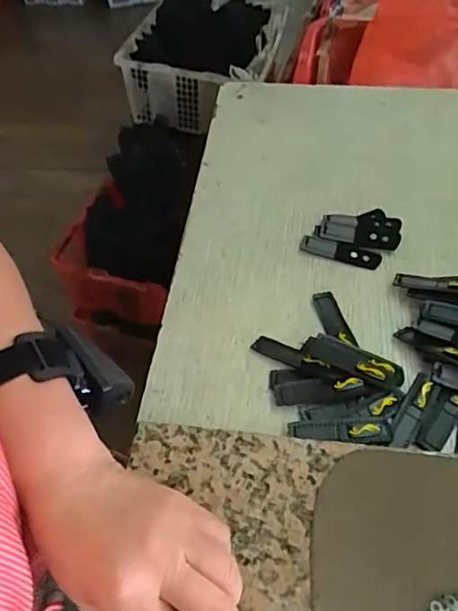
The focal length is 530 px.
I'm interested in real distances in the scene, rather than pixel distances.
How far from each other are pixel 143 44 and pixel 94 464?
4.003ft

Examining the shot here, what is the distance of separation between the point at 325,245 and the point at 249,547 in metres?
0.30

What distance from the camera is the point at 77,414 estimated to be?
12.75 inches

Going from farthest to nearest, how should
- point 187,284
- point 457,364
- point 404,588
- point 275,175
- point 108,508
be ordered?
point 275,175, point 187,284, point 457,364, point 404,588, point 108,508

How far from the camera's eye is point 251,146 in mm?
649

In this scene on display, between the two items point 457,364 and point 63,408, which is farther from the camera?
point 457,364

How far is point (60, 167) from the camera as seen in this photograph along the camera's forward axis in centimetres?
190.1

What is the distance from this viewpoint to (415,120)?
675 millimetres

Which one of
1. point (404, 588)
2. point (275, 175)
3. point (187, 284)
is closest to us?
point (404, 588)

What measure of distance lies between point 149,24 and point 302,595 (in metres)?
1.37

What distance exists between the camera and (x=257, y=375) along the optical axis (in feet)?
1.46

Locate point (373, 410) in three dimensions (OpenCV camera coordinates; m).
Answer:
(0.113, 0.083, 0.410)

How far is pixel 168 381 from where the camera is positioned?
44.4 cm

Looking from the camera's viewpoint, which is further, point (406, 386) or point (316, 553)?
point (406, 386)

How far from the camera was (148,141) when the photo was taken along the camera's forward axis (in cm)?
112.6

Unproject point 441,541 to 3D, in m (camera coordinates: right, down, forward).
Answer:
(0.134, 0.149, 0.326)

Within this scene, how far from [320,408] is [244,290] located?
0.14 metres

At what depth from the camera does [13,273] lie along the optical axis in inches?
14.48

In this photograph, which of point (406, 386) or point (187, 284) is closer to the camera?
point (406, 386)

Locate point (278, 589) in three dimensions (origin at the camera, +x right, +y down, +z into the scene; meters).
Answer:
(0.031, 0.174, 0.315)

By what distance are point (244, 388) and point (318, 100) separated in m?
0.43

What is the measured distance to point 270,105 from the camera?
69.7cm

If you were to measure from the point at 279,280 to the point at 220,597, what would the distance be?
309 millimetres
